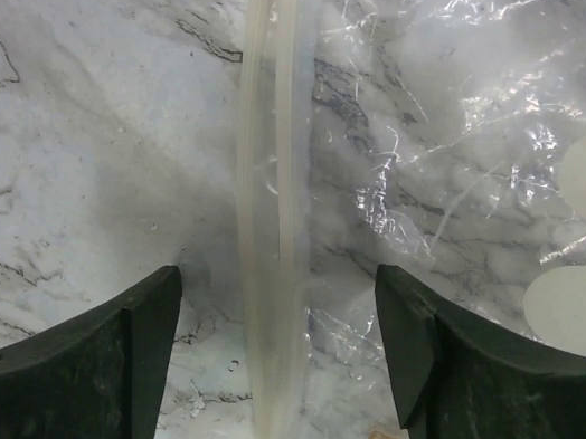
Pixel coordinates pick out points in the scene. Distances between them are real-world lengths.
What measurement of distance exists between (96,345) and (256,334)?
3.34 inches

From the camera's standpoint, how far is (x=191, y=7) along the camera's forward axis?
0.122 metres

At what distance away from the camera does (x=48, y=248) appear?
0.493 feet

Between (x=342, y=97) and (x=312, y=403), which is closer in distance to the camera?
(x=342, y=97)

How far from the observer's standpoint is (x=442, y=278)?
15.6 centimetres

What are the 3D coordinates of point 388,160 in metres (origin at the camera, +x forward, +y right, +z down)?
(0.139, 0.030, -0.019)

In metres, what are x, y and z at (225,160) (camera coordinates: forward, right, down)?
(0.139, -0.021, -0.019)

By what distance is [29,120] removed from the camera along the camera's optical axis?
0.134 meters

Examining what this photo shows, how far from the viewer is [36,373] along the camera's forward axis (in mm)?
66

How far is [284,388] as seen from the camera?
0.570 feet

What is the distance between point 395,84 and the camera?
0.131 meters

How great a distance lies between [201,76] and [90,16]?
0.034 m

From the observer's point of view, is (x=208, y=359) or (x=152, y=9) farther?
(x=208, y=359)

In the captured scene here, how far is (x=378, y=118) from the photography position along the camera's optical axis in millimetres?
135

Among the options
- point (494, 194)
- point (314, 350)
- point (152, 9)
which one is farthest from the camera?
point (314, 350)

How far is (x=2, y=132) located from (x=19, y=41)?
0.092ft

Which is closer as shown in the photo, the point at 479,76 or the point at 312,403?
the point at 479,76

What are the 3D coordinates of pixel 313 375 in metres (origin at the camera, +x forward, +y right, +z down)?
(0.172, 0.008, 0.061)

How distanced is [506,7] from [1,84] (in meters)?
0.148

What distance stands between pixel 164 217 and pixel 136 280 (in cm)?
2.7

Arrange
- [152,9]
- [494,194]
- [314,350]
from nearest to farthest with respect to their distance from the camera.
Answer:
[152,9], [494,194], [314,350]

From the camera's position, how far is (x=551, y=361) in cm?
6.7

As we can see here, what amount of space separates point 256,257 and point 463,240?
71 millimetres
